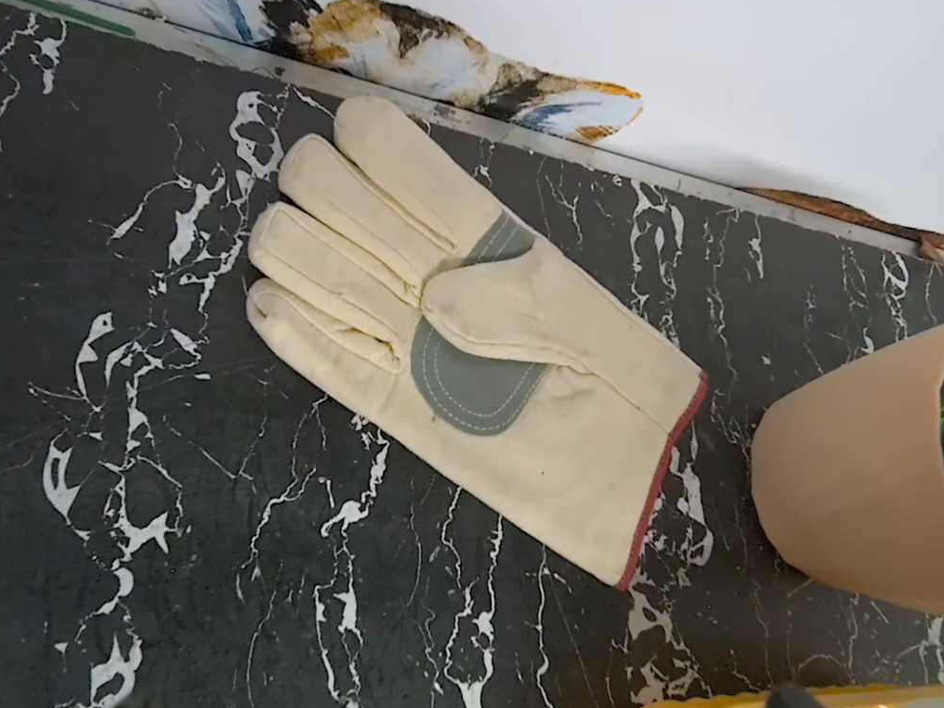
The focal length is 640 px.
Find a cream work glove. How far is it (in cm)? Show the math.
Position in the image: (417, 303)
Edge pixels: (281, 183), (654, 500)
Apparent size = √((654 − 281)² + (500 − 183)²) = 490 px
Actual size ≈ 24.0 cm
Depth = focal length × actual size / apparent size = 640 × 24.0 / 490 = 31.3 cm
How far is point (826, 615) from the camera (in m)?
0.375
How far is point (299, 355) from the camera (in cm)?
28.3
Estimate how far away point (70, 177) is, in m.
0.277
